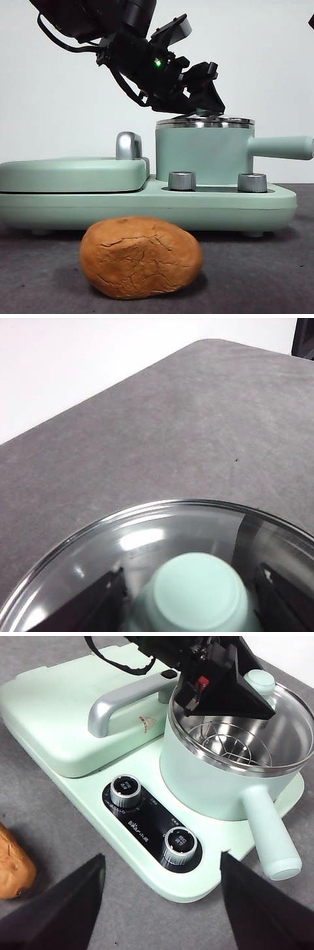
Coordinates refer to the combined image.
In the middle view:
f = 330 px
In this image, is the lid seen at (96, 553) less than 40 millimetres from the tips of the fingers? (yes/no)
No
